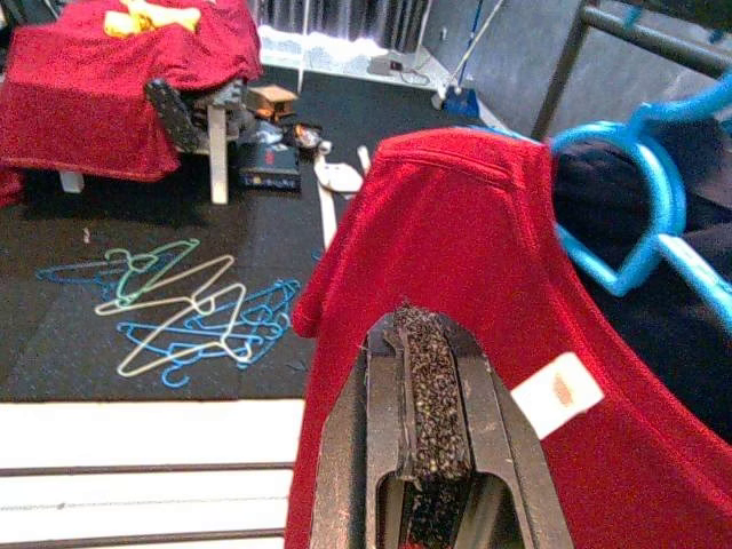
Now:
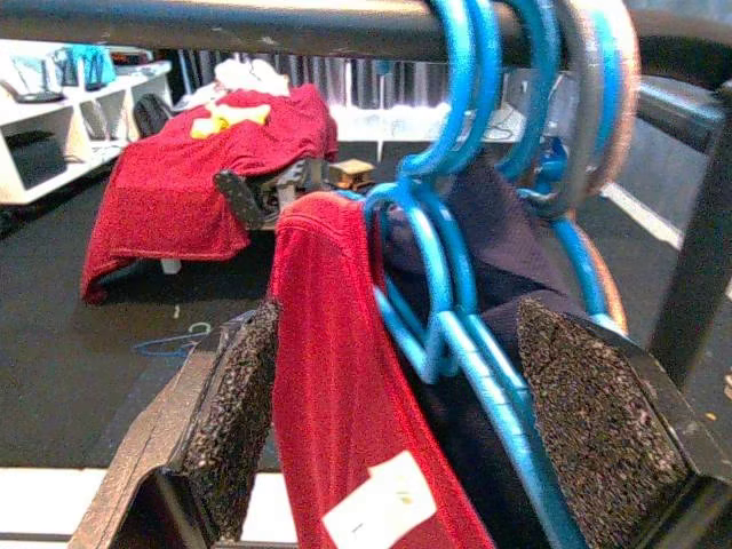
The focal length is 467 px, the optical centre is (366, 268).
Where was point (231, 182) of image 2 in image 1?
[166, 94]
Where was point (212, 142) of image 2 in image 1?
[133, 44]
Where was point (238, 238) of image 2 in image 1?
[167, 159]
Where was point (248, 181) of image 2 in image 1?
[182, 96]
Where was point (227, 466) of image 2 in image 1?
on the gripper
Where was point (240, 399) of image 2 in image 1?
on the gripper
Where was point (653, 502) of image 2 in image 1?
on the gripper
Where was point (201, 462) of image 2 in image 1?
on the gripper
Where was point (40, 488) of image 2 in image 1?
out of view
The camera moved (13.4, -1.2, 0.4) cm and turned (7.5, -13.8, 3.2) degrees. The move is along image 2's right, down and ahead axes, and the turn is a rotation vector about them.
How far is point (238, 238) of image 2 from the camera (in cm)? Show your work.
Match in image 1: (167, 159)
Lens distortion: small
With the camera's turn undone = (167, 159) rotated by (-7.5, 13.8, -3.2) degrees = (289, 235)
Shift in x = 289 − 238 = 51 px
Pixels from centre = 289 − 366 = -77 px
Depth = (focal length × move right − pixels from centre × move ahead) / shift = (467 × 13.4 − (-77) × 0.4) / 51 = (6257.8 − (-30.8)) / 51 = 6288.6 / 51 = 123.3 cm
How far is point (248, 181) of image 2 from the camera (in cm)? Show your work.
Match in image 1: (182, 96)
Lens distortion: small
With the camera's turn undone = (182, 96) rotated by (-7.5, 13.8, -3.2) degrees = (300, 177)
Shift in x = 300 − 248 = 52 px
Pixels from centre = 300 − 366 = -66 px
Depth = (focal length × move right − pixels from centre × move ahead) / shift = (467 × 13.4 − (-66) × 0.4) / 52 = (6257.8 − (-26.4)) / 52 = 6284.2 / 52 = 120.8 cm
